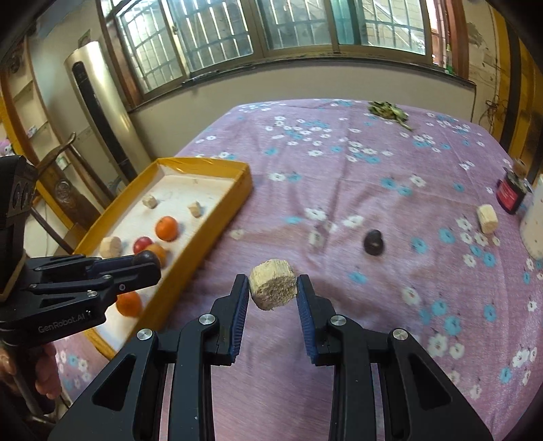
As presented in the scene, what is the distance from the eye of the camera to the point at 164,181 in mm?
382

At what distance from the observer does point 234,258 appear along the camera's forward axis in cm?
23.7

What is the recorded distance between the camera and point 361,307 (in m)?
0.169

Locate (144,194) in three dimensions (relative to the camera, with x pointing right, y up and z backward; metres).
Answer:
(-0.254, 0.065, -0.366)

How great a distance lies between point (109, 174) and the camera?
1561 mm

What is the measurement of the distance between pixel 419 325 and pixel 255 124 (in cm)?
51.1

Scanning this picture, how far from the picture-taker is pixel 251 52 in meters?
1.071

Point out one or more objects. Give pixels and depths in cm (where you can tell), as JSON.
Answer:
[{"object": "tray", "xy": [217, 222], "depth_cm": 25.1}, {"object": "beige chunk", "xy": [487, 219]}]

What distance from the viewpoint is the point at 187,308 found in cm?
20.3

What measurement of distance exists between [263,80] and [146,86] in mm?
1317

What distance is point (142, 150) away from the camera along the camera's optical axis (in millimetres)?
1596

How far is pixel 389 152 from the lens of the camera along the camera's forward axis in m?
0.317

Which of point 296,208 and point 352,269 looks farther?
point 296,208

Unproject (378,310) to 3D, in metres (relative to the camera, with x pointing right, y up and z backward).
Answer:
(0.100, -0.077, -0.162)

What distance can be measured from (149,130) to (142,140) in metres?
0.211

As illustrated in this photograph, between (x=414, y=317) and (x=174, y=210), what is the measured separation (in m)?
0.355

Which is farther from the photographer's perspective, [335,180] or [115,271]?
[335,180]
